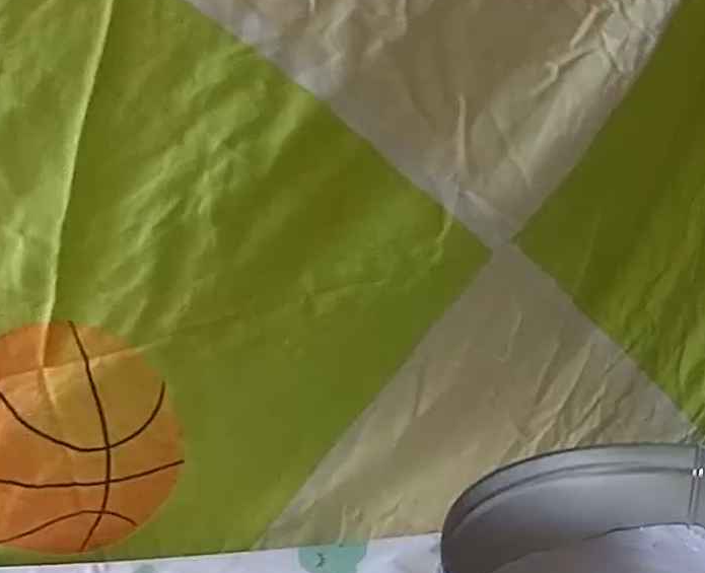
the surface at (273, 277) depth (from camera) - 30.5 cm
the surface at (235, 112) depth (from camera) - 29.0 cm
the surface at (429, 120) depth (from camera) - 31.5 cm
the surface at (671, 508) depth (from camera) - 33.0 cm
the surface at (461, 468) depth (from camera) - 36.6 cm
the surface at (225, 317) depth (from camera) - 30.3 cm
